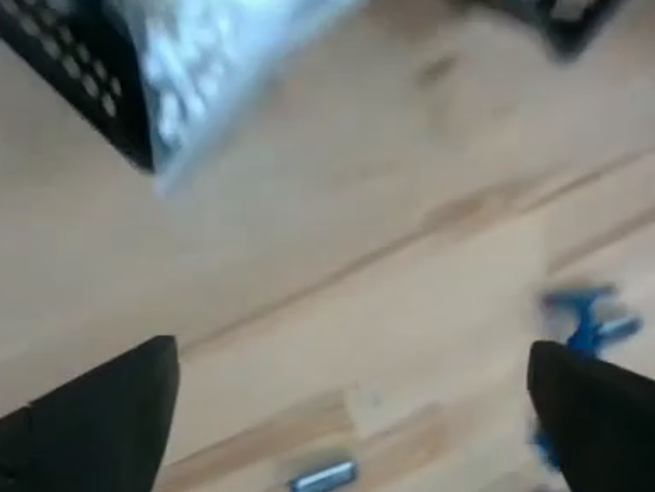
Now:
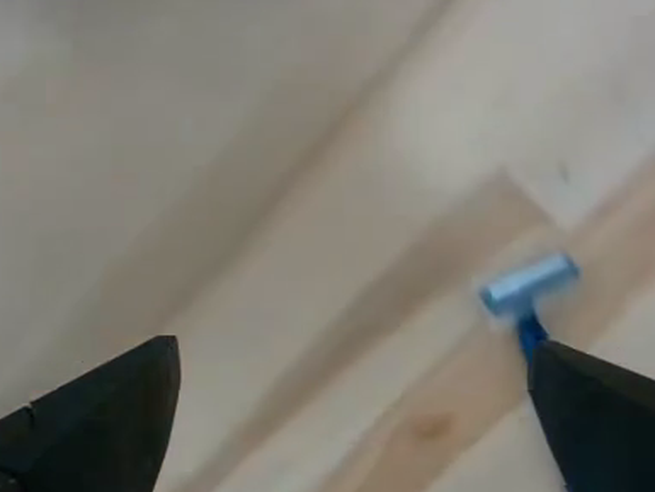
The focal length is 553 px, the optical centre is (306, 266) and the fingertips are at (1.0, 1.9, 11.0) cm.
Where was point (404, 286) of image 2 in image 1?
[233, 454]
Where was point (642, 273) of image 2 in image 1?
[389, 475]
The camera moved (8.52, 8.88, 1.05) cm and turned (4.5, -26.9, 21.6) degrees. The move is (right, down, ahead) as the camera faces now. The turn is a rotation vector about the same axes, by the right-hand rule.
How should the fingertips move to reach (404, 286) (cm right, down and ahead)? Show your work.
Same point in image 1: (233, 454)
Lens distortion: small
With the camera's turn undone = (233, 454) rotated by (-4.5, 26.9, -21.6) degrees = (592, 485)
Parallax in y = 485 - 286 = 199 px
Pixels from centre = 485 - 266 = 219 px
Depth = (focal length * move down - pixels from centre * move ahead) / parallax = (553 * 8.88 - 219 * 1.05) / 199 = (4910.64 - 229.95) / 199 = 4680.69 / 199 = 23.5 cm
Right of the camera = (x - centre x) * depth / focal length = (404 - 306) * 23.5 / 553 = 4.2 cm
Down from the camera = (y - centre y) * depth / focal length = (286 - 266) * 23.5 / 553 = 0.8 cm
Offset = (right, down, depth) - fingertips = (4.2, 0.8, 23.5) - (1.0, 1.9, 11.0) = (3.2, -1.1, 12.5) cm
If I closed now, would that point be between the fingertips? no
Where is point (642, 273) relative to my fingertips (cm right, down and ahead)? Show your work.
Same point in image 1: (389, 475)
Lens distortion: small
With the camera's turn undone = (389, 475) rotated by (-4.5, 26.9, -21.6) degrees = (816, 470)
Parallax in y = 470 - 273 = 197 px
Pixels from centre = 470 - 266 = 204 px
Depth = (focal length * move down - pixels from centre * move ahead) / parallax = (553 * 8.88 - 204 * 1.05) / 197 = (4910.64 - 214.2) / 197 = 4696.44 / 197 = 23.8 cm
Right of the camera ≈ 14.6 cm
Down from the camera ≈ 0.3 cm
Offset = (right, down, depth) - fingertips = (14.6, 0.3, 23.8) - (1.0, 1.9, 11.0) = (13.6, -1.6, 12.8) cm
If I closed now, would that point be between the fingertips? no
